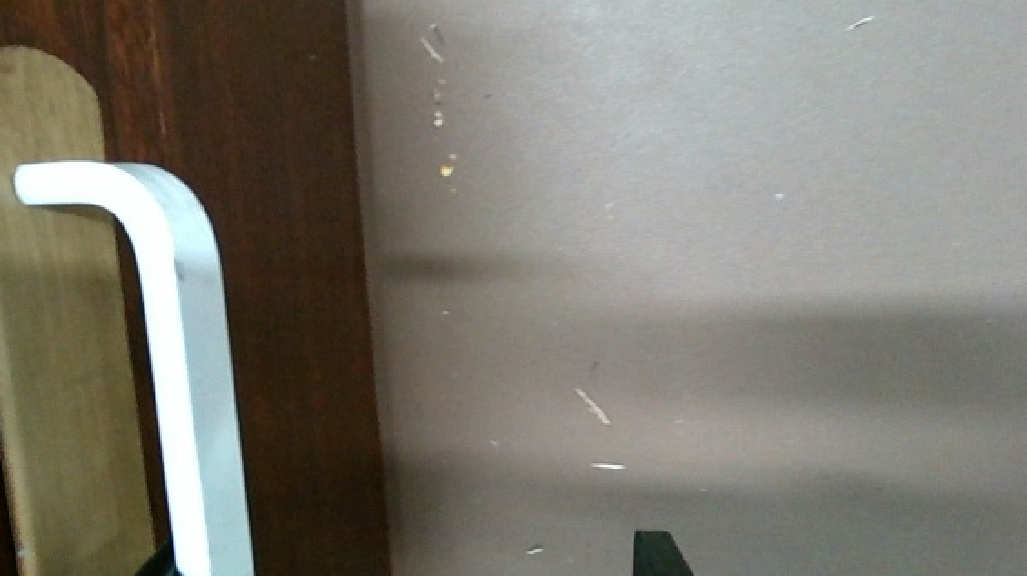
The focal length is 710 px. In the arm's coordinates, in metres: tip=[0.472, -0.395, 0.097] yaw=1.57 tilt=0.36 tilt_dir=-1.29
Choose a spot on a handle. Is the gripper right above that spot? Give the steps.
Handle: pixel (186, 382)
Spot straight below the gripper: (539, 399)
Offset right in the picture ≈ -0.024 m
Offset up in the picture ≈ 0.052 m
Picture right, in the arm's axes = (cos(yaw), sin(yaw)) = (cos(1.57), sin(1.57)) = (0.001, 1.000)
Picture up, in the arm's axes = (-sin(yaw), cos(yaw)) = (-1.000, 0.001)
Move = offset right × picture right + offset up × picture up = -0.024 × (0.001, 1.000) + 0.052 × (-1.000, 0.001) = (-0.052, -0.024) m
New position = tip + move = (0.472, -0.395) + (-0.052, -0.024) = (0.420, -0.419) m
Length of the move = √((-0.052)² + (-0.024)²) = 0.057 m
Lined up (within 0.02 m)? 0.057 ≥ 0.02, so no
